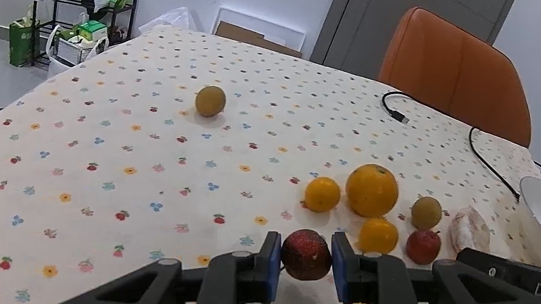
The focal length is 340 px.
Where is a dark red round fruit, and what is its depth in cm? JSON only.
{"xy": [305, 251], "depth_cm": 13.2}
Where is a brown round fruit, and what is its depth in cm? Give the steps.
Location: (212, 98)
Edge pixels: (210, 85), (210, 116)
Size in pixels = 116 - 85 = 31 px
True size: about 2.6 cm
Depth = focal length * true size / size in pixels = 340 * 2.6 / 31 = 28.5 cm
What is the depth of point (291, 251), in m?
0.133
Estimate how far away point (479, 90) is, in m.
0.697
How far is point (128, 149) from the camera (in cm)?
20.6
